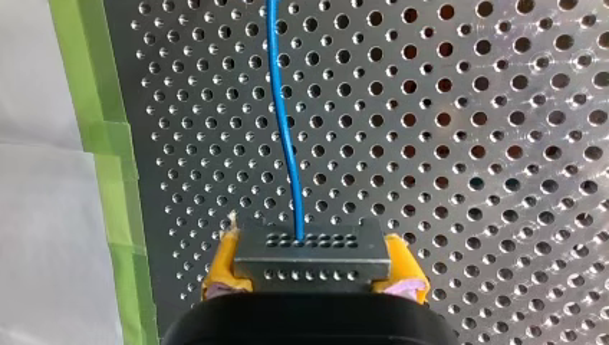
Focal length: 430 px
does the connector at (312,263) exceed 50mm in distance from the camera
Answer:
yes
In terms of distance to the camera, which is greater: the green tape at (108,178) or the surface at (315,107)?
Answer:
the green tape at (108,178)
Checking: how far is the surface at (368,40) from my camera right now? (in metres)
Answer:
0.262m
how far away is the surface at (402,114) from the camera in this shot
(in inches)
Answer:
10.6in
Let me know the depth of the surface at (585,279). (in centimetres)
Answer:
26.6cm
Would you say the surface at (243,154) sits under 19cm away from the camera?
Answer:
no
